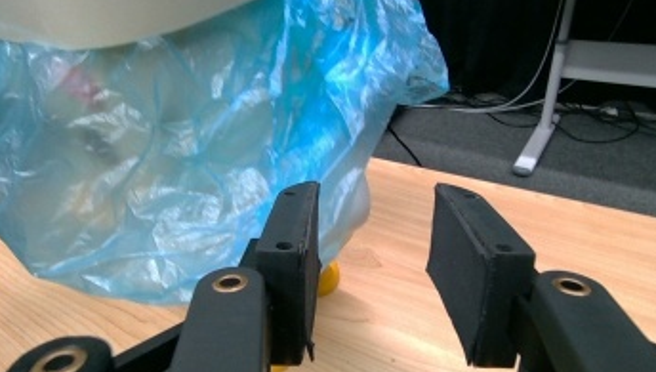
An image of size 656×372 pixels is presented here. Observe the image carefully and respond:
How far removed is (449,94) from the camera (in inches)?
83.49

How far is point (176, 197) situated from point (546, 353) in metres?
0.15

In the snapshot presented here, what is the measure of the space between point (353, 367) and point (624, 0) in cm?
181.7

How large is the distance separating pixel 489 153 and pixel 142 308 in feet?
4.97

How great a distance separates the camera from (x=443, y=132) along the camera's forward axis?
1.83m

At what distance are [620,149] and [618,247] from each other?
145.3 centimetres

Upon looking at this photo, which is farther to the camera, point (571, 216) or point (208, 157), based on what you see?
point (571, 216)

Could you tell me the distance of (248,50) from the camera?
179 mm

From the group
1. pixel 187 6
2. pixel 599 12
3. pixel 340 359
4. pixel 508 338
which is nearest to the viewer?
pixel 508 338

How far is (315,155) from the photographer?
0.17m

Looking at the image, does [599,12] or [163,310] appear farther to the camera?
[599,12]

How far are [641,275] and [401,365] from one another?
22.7 cm

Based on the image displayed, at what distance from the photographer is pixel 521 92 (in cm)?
187.3

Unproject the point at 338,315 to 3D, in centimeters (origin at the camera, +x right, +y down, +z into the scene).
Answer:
(0.9, 11.4, 36.4)

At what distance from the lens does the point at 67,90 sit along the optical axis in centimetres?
17.0

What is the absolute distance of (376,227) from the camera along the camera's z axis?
1.475ft

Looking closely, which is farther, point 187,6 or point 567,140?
point 567,140

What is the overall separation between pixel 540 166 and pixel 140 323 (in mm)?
1506

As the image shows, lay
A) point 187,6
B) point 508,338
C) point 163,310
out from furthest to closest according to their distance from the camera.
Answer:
point 163,310 → point 187,6 → point 508,338

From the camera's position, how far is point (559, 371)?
56 mm

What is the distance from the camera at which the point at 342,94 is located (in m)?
0.17

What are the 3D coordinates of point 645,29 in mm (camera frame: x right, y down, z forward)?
(1191, -587, 1509)

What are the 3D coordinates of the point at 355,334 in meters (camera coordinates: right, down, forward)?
(0.023, 0.125, 0.346)
